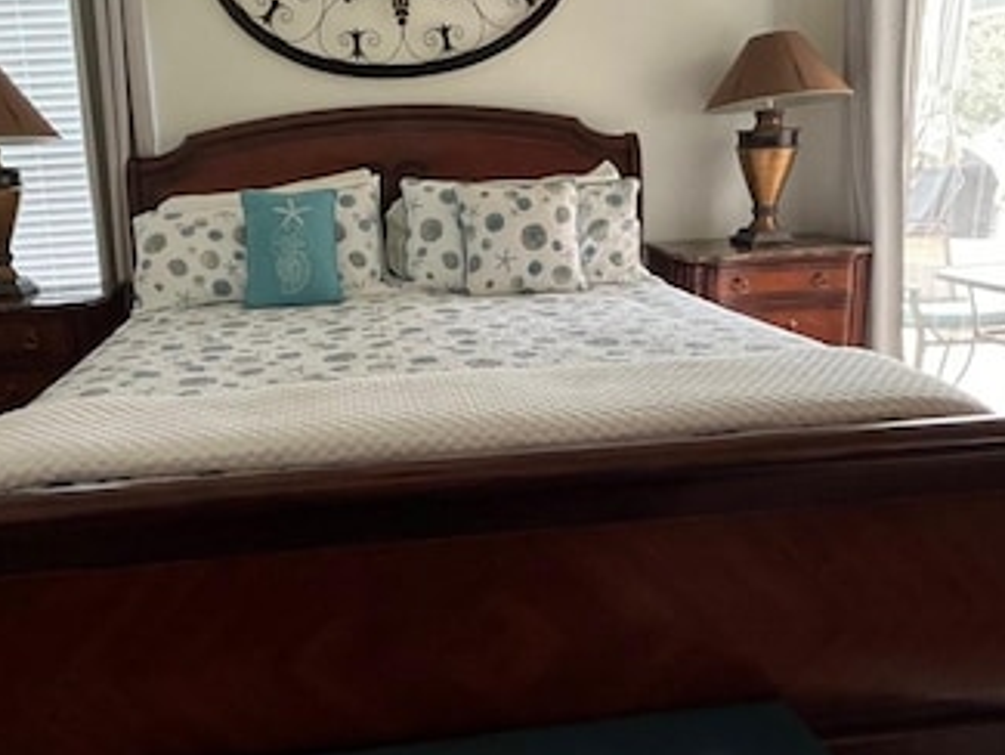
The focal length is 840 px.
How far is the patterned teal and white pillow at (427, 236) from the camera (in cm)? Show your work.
Edge pixels: (427, 180), (434, 292)
True size ~ 38.7 cm
Size in the image = sqrt((434 - 427)**2 + (292 - 180)**2) = 112 px
Distance = focal length * true size / size in the image = 840 * 38.7 / 112 = 290.3 cm
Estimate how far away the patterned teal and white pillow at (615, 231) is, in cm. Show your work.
Edge pixels: (608, 177), (615, 283)
True size ~ 36.8 cm
Size in the image = sqrt((615 - 608)**2 + (283 - 177)**2) = 106 px
Distance = focal length * true size / size in the image = 840 * 36.8 / 106 = 291.6 cm
